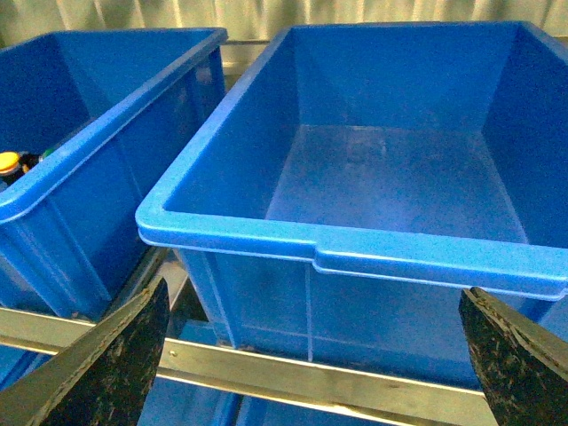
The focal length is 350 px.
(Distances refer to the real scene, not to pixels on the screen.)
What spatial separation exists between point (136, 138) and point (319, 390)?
0.32 meters

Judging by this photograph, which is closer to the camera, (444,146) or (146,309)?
(146,309)

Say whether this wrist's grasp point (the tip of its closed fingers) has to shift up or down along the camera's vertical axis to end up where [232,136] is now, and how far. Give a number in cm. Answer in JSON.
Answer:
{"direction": "up", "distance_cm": 10.0}

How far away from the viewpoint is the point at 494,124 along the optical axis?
0.55 meters

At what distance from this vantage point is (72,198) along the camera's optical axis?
0.31 meters

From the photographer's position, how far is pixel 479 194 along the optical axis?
0.49 metres

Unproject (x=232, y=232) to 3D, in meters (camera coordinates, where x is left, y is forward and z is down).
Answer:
(0.027, 0.195, 0.009)

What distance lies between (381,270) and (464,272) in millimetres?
39

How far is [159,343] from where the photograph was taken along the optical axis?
93mm

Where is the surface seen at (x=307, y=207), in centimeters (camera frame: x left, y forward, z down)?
(-3.4, 49.1, -1.3)

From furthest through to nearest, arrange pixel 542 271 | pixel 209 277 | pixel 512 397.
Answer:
pixel 209 277
pixel 542 271
pixel 512 397

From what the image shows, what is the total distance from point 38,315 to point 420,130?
616 mm

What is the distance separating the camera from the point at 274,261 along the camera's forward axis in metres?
0.21

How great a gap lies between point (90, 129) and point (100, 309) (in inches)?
7.18

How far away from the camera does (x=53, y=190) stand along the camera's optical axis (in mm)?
285

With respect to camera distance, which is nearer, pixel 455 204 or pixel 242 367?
pixel 242 367

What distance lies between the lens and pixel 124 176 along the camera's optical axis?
37.5cm

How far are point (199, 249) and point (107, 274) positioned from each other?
0.717 ft

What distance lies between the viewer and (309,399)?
29.9cm

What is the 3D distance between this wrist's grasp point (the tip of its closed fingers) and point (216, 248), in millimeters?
113

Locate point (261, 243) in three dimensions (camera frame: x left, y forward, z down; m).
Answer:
(0.012, 0.192, 0.015)

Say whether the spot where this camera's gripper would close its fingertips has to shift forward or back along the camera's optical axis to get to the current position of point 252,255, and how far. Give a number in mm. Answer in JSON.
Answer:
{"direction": "forward", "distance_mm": 99}

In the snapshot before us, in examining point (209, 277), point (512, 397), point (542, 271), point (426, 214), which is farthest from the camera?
point (426, 214)

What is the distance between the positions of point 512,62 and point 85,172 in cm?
58.7

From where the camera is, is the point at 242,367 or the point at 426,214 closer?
the point at 242,367

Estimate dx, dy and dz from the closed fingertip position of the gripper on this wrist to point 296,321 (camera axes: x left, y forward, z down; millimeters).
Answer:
(-3, 179, 61)

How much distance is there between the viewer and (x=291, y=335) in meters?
0.30
